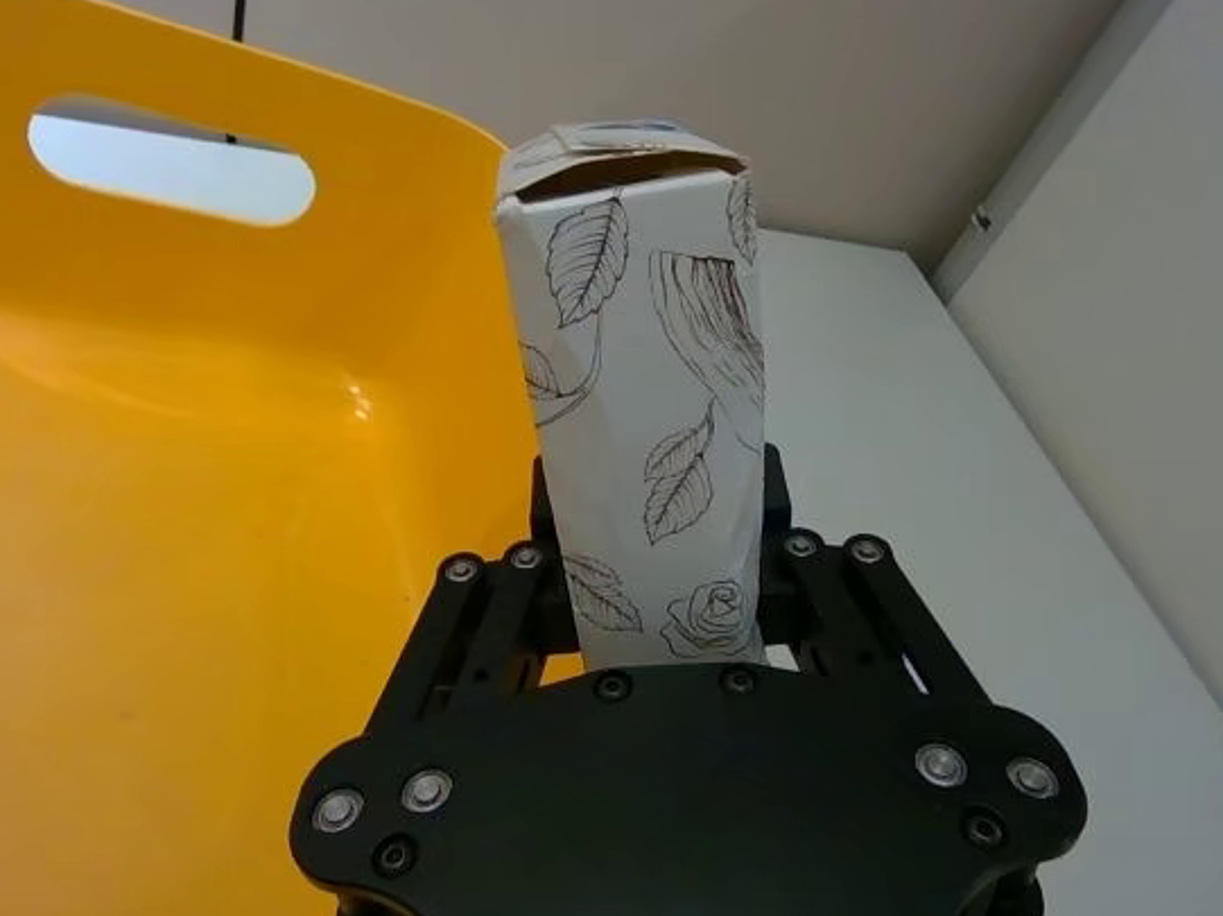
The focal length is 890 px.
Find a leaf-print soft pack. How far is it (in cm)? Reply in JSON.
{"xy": [638, 387], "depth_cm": 12.4}
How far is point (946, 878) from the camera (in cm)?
9.7
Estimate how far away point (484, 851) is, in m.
0.103
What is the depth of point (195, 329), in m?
0.305
